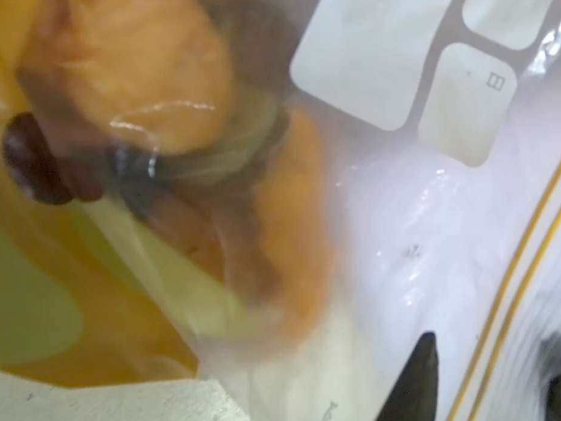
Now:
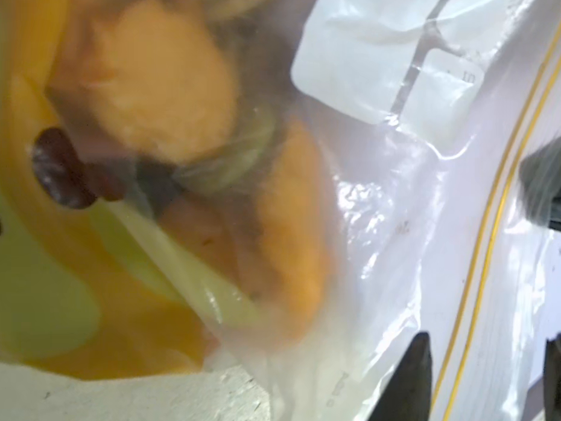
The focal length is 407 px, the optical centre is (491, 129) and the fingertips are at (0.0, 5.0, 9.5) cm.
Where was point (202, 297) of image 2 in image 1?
[184, 310]
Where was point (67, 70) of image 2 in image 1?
[41, 49]
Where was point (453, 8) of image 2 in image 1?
out of view
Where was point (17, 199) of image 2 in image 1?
out of view
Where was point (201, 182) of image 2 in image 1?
[191, 178]
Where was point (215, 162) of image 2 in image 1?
[208, 155]
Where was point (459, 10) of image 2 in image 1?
out of view
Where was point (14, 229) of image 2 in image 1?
out of view
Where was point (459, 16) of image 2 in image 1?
[490, 1]
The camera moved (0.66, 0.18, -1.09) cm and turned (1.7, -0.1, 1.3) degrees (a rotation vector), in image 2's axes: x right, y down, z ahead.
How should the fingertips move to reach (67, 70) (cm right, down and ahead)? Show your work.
In image 1: (41, 49)
Lens distortion: small
With the camera's turn undone = (41, 49) rotated by (-1.7, 0.1, -1.3) degrees = (43, 72)
Parallax in x = 43 - 67 = -24 px
Pixels from centre = 43 - 491 = -448 px
Depth = (focal length · move right - pixels from centre · move ahead) / parallax = (407 · 0.66 - (-448) · (-1.09)) / (-24) = (268.62 - 488.32) / (-24) = -219.7 / (-24) = 9.2 cm
Right of the camera = (x - centre x) · depth / focal length = (67 - 491) · 9.2 / 407 = -9.6 cm
Down from the camera = (y - centre y) · depth / focal length = (70 - 129) · 9.2 / 407 = -1.3 cm
Offset = (right, down, depth) - fingertips = (-9.6, -1.3, 9.2) - (0.0, 5.0, 9.5) = (-9.6, -6.3, -0.3) cm
If I closed now, would that point be between the fingertips? no
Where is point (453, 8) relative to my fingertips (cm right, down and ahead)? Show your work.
In image 1: out of view, so can't triangulate
Depth by eye ≈ 10.1 cm
Right of the camera ≈ -0.9 cm
Down from the camera ≈ -2.8 cm
Offset = (right, down, depth) - fingertips = (-0.9, -2.8, 10.1) - (0.0, 5.0, 9.5) = (-0.9, -7.8, 0.6) cm
If I closed now, would that point be between the fingertips? no
